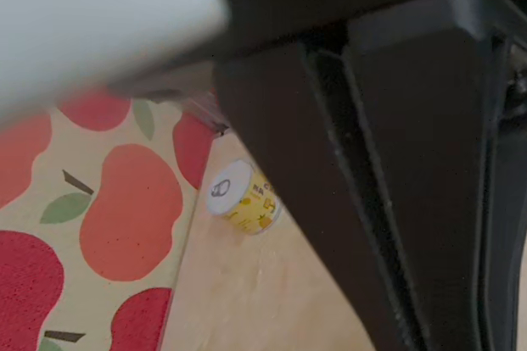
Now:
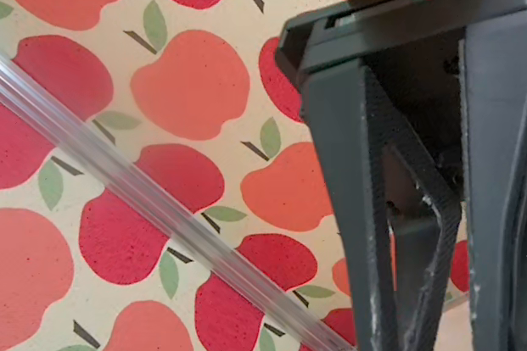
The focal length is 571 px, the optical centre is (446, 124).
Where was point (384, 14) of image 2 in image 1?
moved
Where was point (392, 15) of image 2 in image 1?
moved
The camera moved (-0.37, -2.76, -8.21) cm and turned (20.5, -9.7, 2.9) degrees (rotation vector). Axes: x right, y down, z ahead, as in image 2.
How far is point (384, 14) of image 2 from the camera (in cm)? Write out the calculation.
In image 1: it moved, so can't triangulate
Estimated depth ~ 15.6 cm
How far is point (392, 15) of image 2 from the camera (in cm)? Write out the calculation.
In image 1: it moved, so can't triangulate
Estimated depth ~ 15.5 cm
